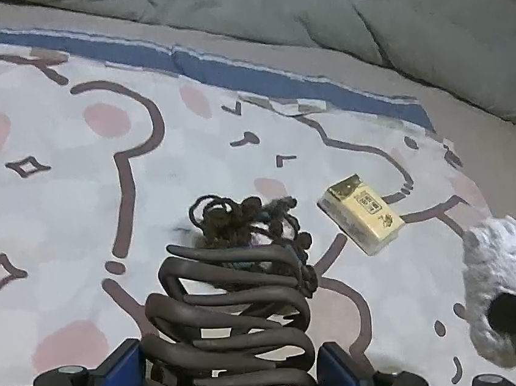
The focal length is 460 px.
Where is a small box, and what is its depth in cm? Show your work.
Pixel: (349, 202)
Edges: (333, 185), (389, 241)
Apparent span = √((389 − 333)² + (241 − 185)²) = 79 px
Physical span ≈ 7.4 cm
Depth = focal length × physical span / apparent span = 460 × 7.4 / 79 = 43.1 cm
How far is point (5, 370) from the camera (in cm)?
23.3
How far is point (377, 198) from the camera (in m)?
0.43
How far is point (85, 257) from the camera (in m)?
0.30
